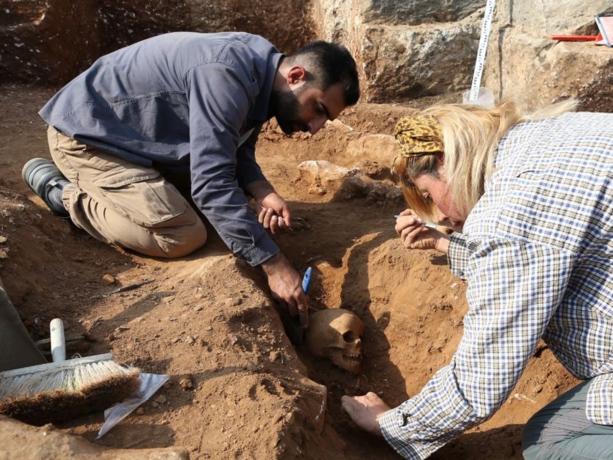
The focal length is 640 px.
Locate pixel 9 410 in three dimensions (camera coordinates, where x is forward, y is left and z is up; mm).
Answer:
(2114, 962, -587)

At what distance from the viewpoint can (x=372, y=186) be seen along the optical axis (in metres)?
4.39

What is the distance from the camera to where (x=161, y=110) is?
11.6 feet

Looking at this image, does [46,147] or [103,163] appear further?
[46,147]

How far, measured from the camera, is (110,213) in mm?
3643

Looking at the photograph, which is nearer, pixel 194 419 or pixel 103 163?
pixel 194 419

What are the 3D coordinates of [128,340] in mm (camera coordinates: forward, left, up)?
(2692, 740, -461)

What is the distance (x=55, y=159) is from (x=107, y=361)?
78.9 inches

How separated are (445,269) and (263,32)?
3789mm

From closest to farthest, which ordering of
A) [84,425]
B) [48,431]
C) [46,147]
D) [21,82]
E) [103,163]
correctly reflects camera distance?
[48,431], [84,425], [103,163], [46,147], [21,82]

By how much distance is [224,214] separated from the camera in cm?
327

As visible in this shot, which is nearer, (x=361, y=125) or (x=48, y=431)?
(x=48, y=431)

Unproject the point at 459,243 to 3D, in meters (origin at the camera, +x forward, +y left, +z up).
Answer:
(2.07, -0.51, -0.05)

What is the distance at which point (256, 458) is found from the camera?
2.14 m

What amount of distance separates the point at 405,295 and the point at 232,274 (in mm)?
950

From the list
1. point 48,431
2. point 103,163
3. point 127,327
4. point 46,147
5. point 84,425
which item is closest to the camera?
point 48,431

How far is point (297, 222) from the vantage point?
4.07 meters

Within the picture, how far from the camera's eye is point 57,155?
385cm

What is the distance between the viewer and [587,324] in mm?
1993

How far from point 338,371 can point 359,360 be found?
0.42 feet

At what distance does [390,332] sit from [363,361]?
21cm

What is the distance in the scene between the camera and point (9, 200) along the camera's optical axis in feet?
11.9

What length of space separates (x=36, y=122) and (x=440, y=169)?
14.8ft
